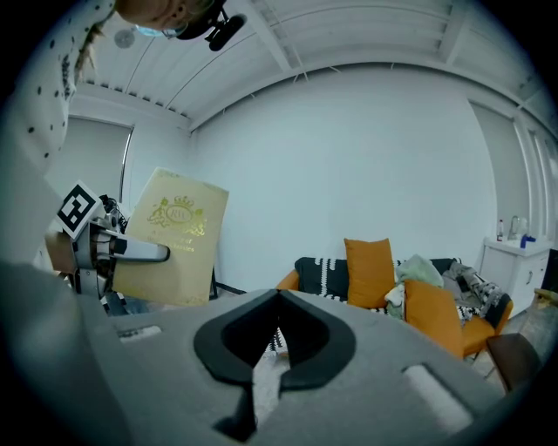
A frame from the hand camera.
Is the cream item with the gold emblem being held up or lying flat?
It is being held up, roughly upright.

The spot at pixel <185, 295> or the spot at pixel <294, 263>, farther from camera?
spot at pixel <294, 263>

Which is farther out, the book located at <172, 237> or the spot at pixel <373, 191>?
spot at pixel <373, 191>

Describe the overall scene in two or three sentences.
A wide-angle view shows a bright room with a large plain white wall and a white ceiling. An orange seat with cushions and fabrics piled on it stands towards the back, and a white cabinet is on the right. On the left, a robotic gripper with a black-and-white marker near it holds a cream item with a gold emblem.

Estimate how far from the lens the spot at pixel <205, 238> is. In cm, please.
21.4

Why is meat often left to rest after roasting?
Resting lets the juices settle back through the meat, so less runs out when it is carved.

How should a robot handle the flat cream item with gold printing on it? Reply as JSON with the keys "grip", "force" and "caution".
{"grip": "pinch it by an edge", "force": "gentle", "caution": "avoid bending it or scratching the gold print"}

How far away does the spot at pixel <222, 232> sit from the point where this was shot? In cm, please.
159.4

